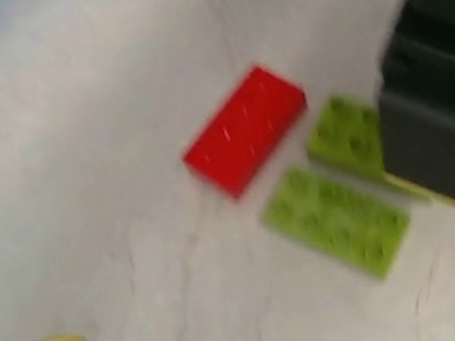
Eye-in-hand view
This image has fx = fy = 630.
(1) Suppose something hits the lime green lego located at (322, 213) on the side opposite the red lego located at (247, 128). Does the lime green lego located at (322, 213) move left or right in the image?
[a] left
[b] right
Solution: a
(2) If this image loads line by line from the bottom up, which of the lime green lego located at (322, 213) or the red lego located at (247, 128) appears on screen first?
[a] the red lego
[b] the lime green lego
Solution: b
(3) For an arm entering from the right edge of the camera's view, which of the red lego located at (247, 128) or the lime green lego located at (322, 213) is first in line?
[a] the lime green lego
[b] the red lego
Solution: a
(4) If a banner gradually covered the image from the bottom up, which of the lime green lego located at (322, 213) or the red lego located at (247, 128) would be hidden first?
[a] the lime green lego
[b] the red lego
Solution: a
